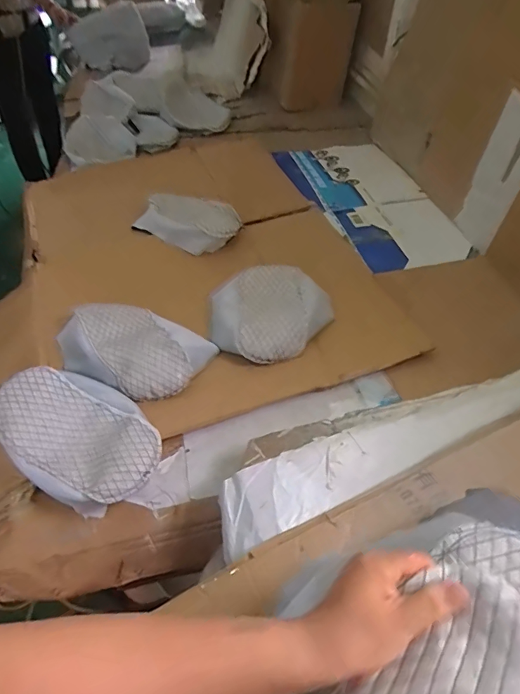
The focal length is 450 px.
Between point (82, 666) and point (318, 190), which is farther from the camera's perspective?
point (318, 190)

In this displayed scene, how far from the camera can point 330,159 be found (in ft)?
5.182

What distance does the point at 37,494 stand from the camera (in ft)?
2.496

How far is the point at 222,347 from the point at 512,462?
0.552 m

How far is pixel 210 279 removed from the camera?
1.516 meters

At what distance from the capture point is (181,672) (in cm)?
29.2

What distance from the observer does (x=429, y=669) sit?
303mm

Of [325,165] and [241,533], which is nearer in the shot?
[241,533]

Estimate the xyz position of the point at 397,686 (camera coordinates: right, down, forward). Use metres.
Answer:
(0.094, 0.231, 0.305)

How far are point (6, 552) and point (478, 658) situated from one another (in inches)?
28.51

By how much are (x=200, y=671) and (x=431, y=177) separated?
4.713 ft

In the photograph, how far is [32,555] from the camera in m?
0.731

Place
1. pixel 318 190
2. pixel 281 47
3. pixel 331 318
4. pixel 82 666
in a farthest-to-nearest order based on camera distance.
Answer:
pixel 281 47
pixel 318 190
pixel 331 318
pixel 82 666

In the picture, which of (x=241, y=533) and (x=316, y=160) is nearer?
(x=241, y=533)

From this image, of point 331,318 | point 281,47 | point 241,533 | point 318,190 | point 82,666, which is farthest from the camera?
point 281,47

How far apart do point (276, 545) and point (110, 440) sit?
34.4 centimetres

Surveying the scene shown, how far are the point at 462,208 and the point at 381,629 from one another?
1.191 meters

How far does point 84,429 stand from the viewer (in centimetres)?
79.0

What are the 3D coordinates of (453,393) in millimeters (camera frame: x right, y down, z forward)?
(348, 84, 807)

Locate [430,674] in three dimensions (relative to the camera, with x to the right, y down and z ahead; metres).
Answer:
(0.114, 0.220, 0.301)

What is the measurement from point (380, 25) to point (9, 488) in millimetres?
1964

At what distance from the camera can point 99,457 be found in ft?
2.488

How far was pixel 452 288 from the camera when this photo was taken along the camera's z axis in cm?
113.5
